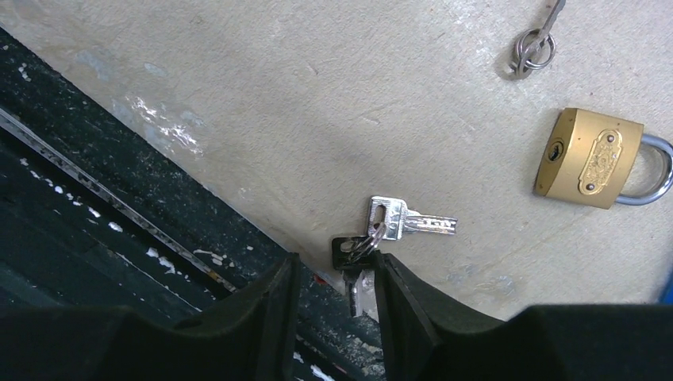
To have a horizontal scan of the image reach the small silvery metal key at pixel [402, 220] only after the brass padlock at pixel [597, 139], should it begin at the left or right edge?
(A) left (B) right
B
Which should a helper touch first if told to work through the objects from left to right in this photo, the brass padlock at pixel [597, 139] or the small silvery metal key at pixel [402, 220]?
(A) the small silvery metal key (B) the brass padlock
A
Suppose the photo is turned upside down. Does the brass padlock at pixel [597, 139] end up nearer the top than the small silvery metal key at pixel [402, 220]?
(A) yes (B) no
B
